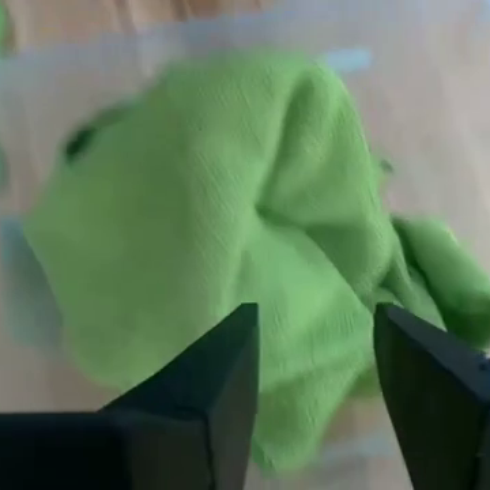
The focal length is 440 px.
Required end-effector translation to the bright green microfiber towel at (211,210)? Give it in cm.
Left: 3.1 centimetres / up: 1.9 centimetres / forward: 3.4 centimetres
